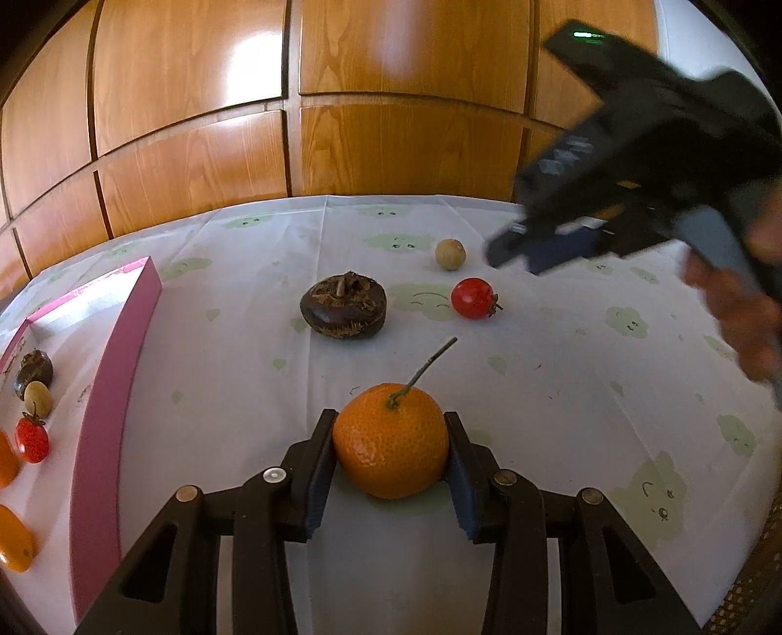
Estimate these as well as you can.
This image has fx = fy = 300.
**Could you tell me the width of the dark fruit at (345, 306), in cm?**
4.9 cm.

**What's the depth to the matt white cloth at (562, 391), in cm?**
14.5 cm.

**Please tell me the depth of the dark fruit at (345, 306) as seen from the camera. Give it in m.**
0.157 m.

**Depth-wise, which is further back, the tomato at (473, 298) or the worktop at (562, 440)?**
The tomato.

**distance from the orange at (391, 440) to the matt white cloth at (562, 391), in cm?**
11.2 cm.

